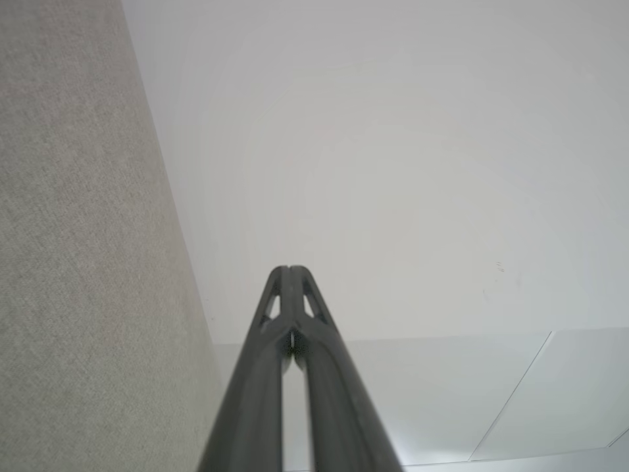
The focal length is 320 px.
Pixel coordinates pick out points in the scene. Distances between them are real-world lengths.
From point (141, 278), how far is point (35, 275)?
11.4 cm

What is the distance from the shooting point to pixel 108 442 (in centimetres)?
22.0

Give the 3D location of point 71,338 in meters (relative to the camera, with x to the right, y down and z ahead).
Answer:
(-0.150, 0.063, 0.185)

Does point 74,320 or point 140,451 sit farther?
point 140,451

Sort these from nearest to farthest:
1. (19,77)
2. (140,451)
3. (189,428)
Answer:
(19,77) → (140,451) → (189,428)

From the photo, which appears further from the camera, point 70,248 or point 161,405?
point 161,405

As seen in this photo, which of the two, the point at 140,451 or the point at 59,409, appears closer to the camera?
the point at 59,409

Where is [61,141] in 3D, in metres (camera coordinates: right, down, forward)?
(-0.155, -0.058, 0.179)

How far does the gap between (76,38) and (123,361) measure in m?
0.236

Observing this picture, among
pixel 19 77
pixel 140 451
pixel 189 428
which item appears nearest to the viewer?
pixel 19 77

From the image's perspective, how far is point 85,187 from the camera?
202mm

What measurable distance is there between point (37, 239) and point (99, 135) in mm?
96

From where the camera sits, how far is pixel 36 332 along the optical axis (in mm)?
160

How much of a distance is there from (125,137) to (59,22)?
9.2 centimetres

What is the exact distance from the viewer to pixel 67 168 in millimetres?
184

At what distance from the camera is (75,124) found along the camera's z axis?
0.193 m

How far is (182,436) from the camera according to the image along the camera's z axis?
353 millimetres

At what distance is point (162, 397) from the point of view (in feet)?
1.005

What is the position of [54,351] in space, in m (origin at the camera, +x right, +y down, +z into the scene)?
(-0.150, 0.067, 0.172)

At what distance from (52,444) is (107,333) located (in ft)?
0.236

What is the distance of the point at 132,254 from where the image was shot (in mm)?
258

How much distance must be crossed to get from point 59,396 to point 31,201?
0.115 m

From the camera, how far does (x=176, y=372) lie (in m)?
0.339
